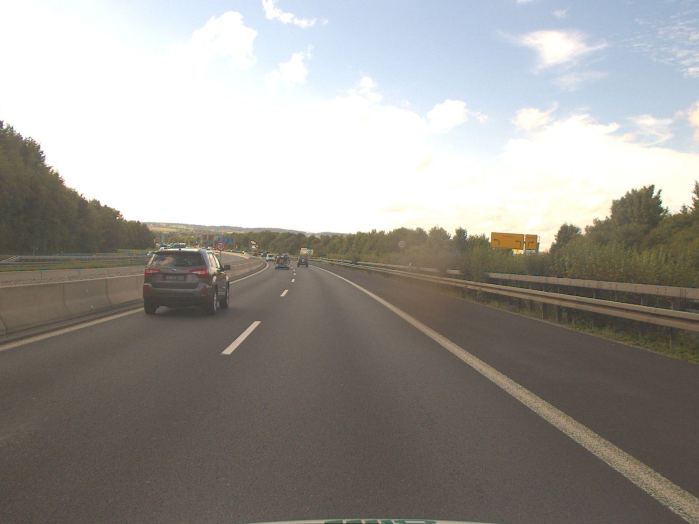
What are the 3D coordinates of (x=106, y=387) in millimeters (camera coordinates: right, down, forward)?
(-2884, 1422, 8364)

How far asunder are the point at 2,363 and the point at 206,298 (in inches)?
297

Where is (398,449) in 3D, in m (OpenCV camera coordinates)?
(0.40, 1.45, 5.71)

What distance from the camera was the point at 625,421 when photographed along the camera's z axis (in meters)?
7.03

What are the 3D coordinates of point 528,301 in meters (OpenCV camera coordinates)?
(6.40, 1.34, 25.28)

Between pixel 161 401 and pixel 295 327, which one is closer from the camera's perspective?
pixel 161 401

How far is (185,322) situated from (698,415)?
12.2 meters

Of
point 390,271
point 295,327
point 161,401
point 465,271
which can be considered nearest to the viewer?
point 161,401

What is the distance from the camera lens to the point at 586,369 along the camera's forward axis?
10472 mm

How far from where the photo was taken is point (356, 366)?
1018 cm

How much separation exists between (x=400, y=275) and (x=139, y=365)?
45.9 m

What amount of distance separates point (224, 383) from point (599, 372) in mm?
5322

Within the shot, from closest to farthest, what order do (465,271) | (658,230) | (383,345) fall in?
(383,345) < (465,271) < (658,230)

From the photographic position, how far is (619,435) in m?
6.43

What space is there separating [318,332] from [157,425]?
28.1 feet

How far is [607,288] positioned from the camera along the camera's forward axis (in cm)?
1697

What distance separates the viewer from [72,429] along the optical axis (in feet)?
20.7

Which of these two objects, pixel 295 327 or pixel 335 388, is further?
pixel 295 327

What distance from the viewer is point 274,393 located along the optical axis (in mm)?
8180

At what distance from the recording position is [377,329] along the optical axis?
15.8 metres

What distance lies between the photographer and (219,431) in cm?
633

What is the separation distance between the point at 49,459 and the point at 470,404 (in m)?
4.35

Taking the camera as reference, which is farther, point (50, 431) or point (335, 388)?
point (335, 388)
